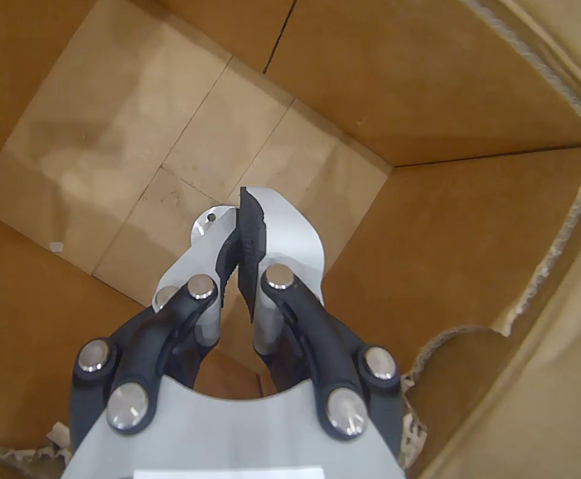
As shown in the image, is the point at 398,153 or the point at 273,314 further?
the point at 398,153

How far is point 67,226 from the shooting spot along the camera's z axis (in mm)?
209

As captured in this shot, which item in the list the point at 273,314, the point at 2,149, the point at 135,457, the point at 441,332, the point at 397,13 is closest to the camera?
the point at 135,457

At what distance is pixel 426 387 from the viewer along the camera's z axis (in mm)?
139

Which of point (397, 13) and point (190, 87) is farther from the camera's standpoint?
point (190, 87)

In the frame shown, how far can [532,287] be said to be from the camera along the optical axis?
0.123 metres

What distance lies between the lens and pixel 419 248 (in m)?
0.184

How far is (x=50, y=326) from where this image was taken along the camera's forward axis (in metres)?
0.149

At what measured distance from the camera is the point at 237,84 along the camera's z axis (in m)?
0.221

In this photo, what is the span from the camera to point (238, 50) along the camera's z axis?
8.12 inches

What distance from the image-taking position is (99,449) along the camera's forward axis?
0.164 ft

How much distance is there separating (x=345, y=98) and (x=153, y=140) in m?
0.150

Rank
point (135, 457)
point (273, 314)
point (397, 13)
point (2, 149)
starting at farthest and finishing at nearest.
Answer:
point (2, 149), point (397, 13), point (273, 314), point (135, 457)

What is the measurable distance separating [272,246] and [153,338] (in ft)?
0.161

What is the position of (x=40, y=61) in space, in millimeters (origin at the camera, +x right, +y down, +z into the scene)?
(-186, -133, 172)

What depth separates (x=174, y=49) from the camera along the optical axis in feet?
0.671

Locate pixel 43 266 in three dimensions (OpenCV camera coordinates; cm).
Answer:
(-18.3, 2.2, 18.7)

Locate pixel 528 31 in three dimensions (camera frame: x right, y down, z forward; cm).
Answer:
(8.5, -7.3, 10.1)

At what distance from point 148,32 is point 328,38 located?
0.499 ft

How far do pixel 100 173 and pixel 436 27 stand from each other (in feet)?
0.777

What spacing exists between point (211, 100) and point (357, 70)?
0.118m

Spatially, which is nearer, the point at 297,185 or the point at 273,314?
the point at 273,314

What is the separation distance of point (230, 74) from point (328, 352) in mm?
224
